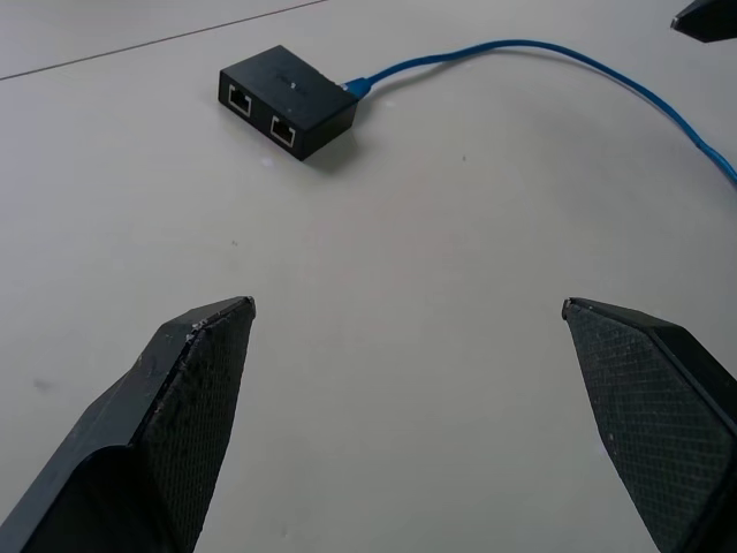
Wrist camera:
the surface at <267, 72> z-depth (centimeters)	22
